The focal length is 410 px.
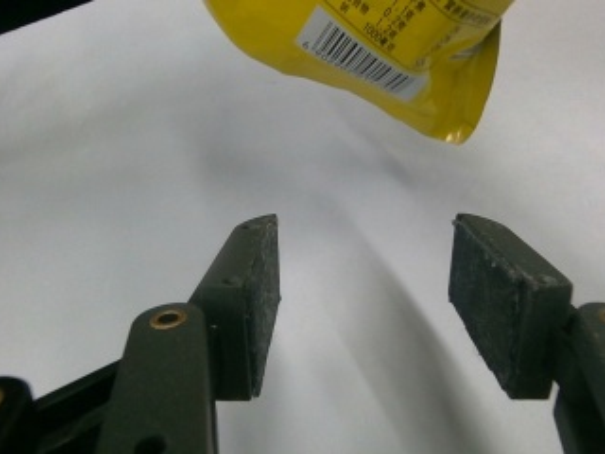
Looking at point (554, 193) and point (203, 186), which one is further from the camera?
point (203, 186)

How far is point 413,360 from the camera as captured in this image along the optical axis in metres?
0.122

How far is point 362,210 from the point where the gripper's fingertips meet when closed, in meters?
0.049

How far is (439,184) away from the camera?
0.519 feet

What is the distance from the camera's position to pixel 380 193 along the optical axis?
0.161 metres

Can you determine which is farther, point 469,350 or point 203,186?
point 203,186

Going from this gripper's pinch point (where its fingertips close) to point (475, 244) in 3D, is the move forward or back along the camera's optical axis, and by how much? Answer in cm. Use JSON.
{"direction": "back", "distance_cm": 2.7}

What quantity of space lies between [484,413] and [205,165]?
0.486 feet

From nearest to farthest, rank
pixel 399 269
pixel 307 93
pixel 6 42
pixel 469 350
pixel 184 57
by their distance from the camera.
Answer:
pixel 469 350 → pixel 399 269 → pixel 307 93 → pixel 184 57 → pixel 6 42

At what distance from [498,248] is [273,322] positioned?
0.164 feet

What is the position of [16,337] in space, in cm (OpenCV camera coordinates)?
(-10.5, 4.1, 15.8)

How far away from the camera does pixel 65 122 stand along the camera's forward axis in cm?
23.3

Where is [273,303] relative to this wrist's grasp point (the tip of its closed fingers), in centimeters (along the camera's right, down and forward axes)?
(-2.4, 1.1, -1.8)

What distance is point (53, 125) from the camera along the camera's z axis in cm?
23.3

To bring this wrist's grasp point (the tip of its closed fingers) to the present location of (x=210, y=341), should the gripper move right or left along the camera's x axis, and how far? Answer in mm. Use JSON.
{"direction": "left", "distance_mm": 32}

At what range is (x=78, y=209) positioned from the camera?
0.192 meters

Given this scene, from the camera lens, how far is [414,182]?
16.1 cm

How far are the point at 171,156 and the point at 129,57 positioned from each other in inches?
4.03

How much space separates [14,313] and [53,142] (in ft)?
0.325

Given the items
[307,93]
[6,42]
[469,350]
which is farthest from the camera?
[6,42]

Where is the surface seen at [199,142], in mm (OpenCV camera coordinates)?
(-49, -40, 202)

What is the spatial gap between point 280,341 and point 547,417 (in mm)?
80

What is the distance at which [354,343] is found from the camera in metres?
0.129

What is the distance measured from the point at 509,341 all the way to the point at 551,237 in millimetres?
82

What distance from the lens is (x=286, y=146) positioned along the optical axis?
0.616 ft

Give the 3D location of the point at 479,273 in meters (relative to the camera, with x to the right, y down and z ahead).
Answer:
(0.037, 0.010, 0.083)

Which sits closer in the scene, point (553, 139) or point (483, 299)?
point (483, 299)
